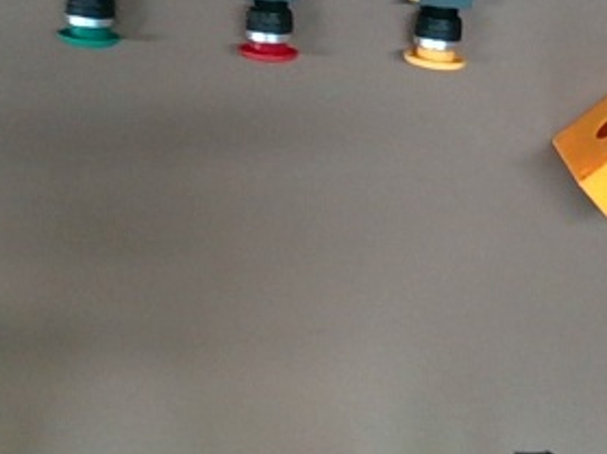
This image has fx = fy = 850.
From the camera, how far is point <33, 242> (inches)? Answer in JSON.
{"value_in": 24}

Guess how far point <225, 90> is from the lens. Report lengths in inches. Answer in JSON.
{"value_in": 22}

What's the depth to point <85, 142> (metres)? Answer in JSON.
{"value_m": 0.58}

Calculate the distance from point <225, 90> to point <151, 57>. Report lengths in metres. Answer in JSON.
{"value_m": 0.05}

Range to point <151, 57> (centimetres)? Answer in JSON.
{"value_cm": 55}

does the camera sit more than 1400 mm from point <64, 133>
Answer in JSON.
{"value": false}

